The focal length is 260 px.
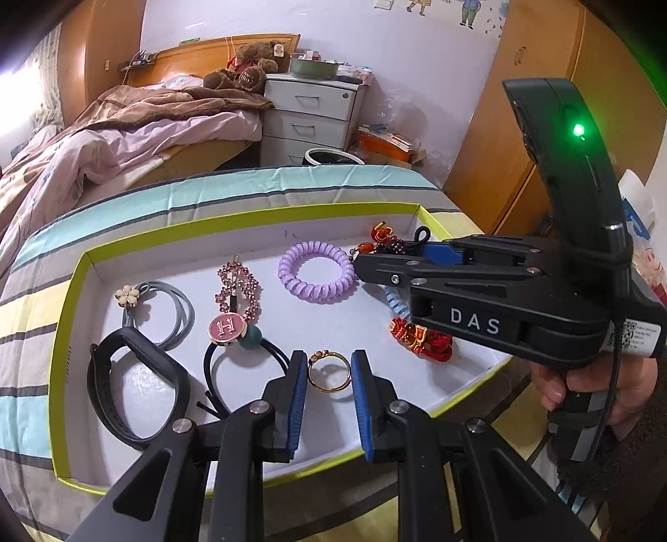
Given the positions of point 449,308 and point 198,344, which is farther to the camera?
point 198,344

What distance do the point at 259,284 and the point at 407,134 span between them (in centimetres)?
147.9

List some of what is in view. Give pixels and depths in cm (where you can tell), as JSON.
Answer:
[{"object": "black band", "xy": [133, 388]}, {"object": "pink hair clip", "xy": [236, 292], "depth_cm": 15.2}, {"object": "gold ring", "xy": [329, 371]}, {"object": "white nightstand", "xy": [309, 112], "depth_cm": 88.0}, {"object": "purple coil hair tie", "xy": [317, 271]}]

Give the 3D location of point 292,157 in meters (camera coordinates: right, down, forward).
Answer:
(-0.180, -0.622, 1.064)

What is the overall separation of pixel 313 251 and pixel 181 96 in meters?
1.141

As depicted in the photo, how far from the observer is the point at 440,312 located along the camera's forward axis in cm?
8.8

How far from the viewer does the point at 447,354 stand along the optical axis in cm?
14.8

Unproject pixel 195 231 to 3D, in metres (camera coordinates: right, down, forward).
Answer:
(-0.092, -0.041, 0.153)

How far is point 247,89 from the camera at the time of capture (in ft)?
2.632

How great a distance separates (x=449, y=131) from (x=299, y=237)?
1.492m

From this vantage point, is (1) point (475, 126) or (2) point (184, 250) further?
(1) point (475, 126)

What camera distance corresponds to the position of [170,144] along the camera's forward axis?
55.7cm

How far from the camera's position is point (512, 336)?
0.223 feet

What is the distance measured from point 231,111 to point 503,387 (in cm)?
109.6

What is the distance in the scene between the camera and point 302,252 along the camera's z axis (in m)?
0.182

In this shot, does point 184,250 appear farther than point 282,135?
No

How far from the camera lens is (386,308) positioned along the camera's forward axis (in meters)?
0.170

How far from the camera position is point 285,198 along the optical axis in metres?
0.235
